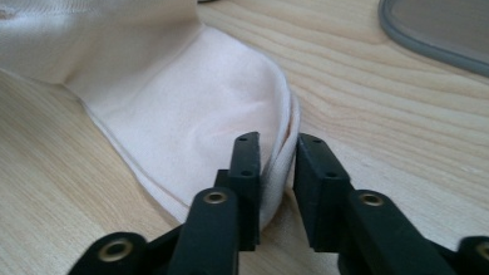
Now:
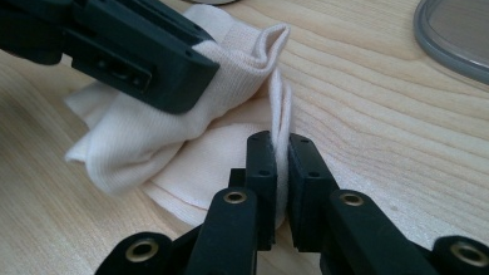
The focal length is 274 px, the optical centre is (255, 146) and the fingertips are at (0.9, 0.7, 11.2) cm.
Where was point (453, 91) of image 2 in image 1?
[412, 68]
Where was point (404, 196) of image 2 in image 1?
[374, 154]
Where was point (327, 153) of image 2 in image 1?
[308, 123]
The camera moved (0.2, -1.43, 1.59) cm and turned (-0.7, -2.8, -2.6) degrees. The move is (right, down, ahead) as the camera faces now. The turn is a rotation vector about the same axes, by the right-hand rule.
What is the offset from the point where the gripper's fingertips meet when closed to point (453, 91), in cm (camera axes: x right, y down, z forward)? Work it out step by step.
Match in image 1: (412, 68)
Lens distortion: small
Without the rotation = (412, 68) rotated by (0.7, 2.8, 2.6) degrees = (435, 70)
Shift in y = 70 − 91 = -21 px
Pixels from centre = 70 − 146 = -76 px
Depth = (focal length × move down − pixels from centre × move ahead) / shift = (274 × (-1.43) − (-76) × 1.59) / (-21) = (-391.82 − (-120.84)) / (-21) = -270.98 / (-21) = 12.9 cm
Right of the camera = (x − centre x) × depth / focal length = (453 − 255) × 12.9 / 274 = 9.3 cm
Down from the camera = (y − centre y) × depth / focal length = (91 − 146) × 12.9 / 274 = -2.6 cm
Offset = (right, down, depth) − fingertips = (9.3, -2.6, 12.9) − (0.9, 0.7, 11.2) = (8.4, -3.3, 1.7) cm
Between the fingers? no
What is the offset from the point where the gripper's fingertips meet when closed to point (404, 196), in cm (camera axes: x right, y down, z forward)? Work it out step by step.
Match in image 1: (374, 154)
Lens distortion: small
Without the rotation = (374, 154) rotated by (0.7, 2.8, 2.6) degrees = (390, 157)
Shift in y = 157 − 196 = -39 px
Pixels from centre = 157 − 146 = 11 px
Depth = (focal length × move down − pixels from centre × move ahead) / shift = (274 × (-1.43) − 11 × 1.59) / (-39) = (-391.82 − 17.49) / (-39) = -409.31 / (-39) = 10.5 cm
Right of the camera = (x − centre x) × depth / focal length = (404 − 255) × 10.5 / 274 = 5.7 cm
Down from the camera = (y − centre y) × depth / focal length = (196 − 146) × 10.5 / 274 = 1.9 cm
Offset = (right, down, depth) − fingertips = (5.7, 1.9, 10.5) − (0.9, 0.7, 11.2) = (4.8, 1.2, -0.7) cm
Between the fingers? maybe
